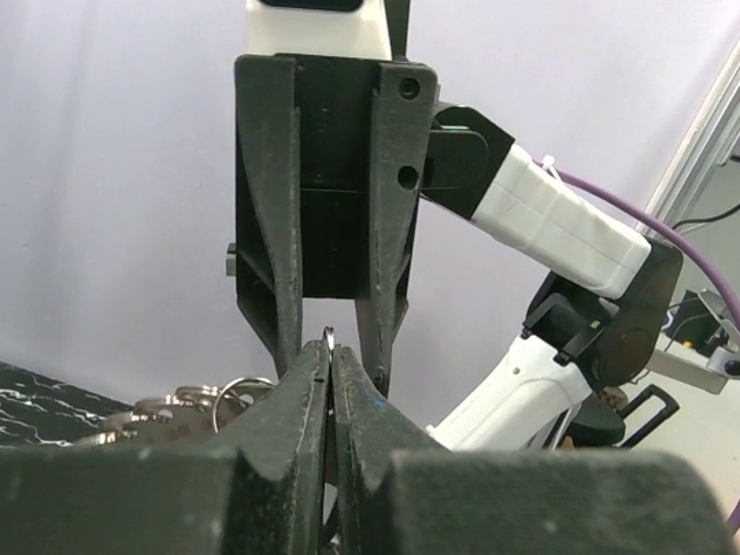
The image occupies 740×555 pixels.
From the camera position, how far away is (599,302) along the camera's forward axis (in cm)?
44.9

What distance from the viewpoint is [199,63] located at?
611 mm

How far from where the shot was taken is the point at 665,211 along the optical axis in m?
0.72

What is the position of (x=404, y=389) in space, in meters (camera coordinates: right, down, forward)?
(0.049, 0.160, 0.765)

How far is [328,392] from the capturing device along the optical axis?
4.18 inches

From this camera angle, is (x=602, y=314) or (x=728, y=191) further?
(x=728, y=191)

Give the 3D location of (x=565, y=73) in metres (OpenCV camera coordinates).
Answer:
(0.239, -0.250, 0.677)

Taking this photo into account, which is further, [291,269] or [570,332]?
[570,332]

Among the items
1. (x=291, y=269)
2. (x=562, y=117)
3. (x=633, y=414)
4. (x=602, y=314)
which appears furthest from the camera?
(x=633, y=414)

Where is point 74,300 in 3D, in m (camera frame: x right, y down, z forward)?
(-0.387, 0.030, 0.676)

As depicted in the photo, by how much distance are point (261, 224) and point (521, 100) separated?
58.2cm

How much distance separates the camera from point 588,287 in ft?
1.42

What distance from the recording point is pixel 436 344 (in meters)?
0.75

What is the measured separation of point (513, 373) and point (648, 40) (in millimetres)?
475

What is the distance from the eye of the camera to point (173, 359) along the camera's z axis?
70.7cm

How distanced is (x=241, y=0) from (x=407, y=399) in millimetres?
550

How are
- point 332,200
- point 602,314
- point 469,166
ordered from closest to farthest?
point 332,200, point 469,166, point 602,314

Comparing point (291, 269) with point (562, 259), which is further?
point (562, 259)

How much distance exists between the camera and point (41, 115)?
0.61 meters

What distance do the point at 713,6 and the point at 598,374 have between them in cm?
51.4

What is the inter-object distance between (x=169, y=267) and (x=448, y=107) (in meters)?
0.48

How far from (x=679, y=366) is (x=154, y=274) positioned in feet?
2.42

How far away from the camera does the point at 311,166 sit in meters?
0.22
